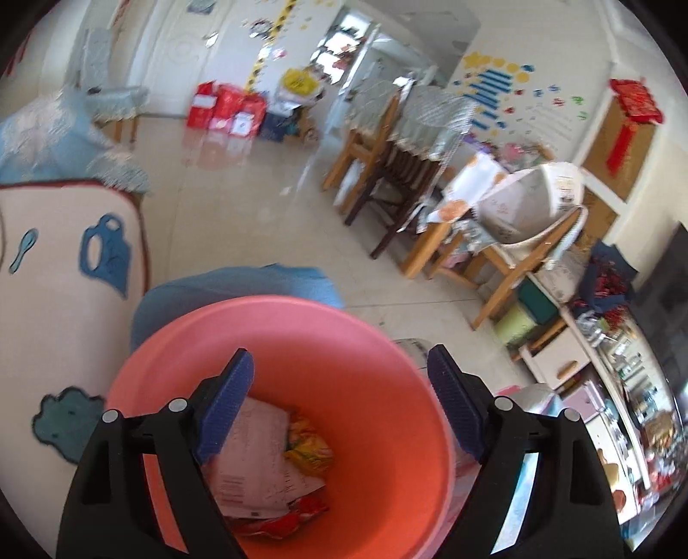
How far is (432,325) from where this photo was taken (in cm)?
120.6

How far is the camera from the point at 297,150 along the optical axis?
8.392 feet

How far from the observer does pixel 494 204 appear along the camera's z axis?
116.8 centimetres

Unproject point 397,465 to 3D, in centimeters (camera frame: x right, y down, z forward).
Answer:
(4.8, 15.3, 17.5)

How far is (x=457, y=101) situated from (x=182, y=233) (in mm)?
1290

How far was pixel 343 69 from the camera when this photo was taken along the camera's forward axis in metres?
3.000

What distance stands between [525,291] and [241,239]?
1.585 meters

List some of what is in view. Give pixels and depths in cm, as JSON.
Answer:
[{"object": "pink bin", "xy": [300, 344], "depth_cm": 21.5}]

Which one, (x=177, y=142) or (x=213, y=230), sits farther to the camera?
(x=177, y=142)

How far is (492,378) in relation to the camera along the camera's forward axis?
1.101m

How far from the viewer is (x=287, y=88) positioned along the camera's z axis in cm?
225.6

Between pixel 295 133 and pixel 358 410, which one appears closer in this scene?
pixel 358 410

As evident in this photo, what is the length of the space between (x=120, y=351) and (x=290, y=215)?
1238 millimetres

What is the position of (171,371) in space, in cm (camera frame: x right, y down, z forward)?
(-10.7, 5.7, 13.5)

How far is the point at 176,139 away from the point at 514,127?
272.3 cm

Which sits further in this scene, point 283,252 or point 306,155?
point 306,155

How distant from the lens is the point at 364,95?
1373 millimetres

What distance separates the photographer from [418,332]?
1.114 meters
